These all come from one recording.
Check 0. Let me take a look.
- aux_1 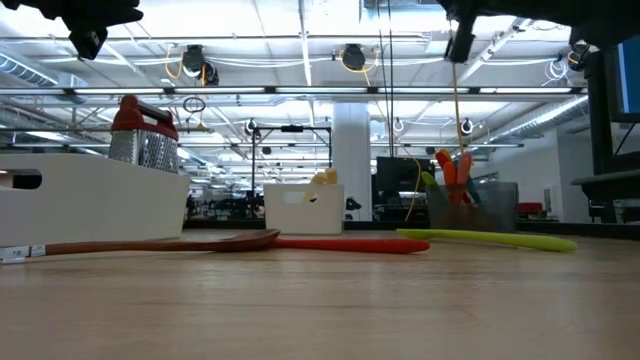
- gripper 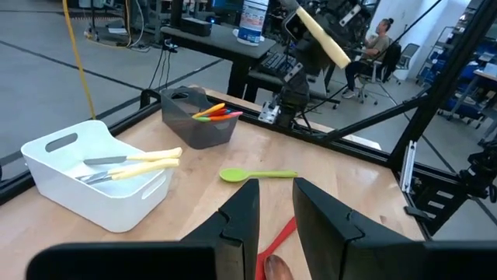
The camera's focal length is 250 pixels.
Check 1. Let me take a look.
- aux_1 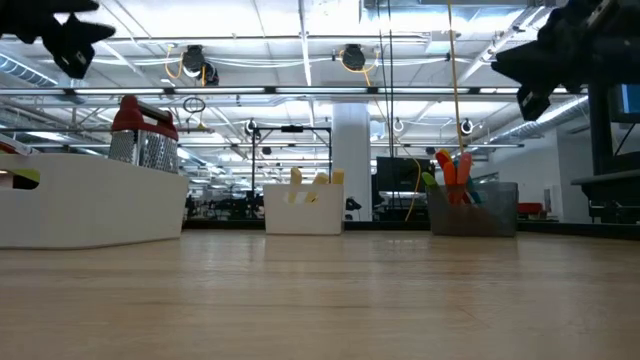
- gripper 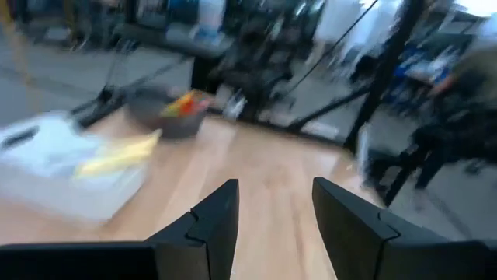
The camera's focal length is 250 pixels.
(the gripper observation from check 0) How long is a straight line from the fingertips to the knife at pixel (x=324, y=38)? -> It's 15 inches.
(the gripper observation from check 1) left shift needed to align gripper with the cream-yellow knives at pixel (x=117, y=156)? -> yes
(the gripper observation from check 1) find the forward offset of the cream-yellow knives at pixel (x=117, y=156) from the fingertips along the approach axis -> I'd say 11 inches.
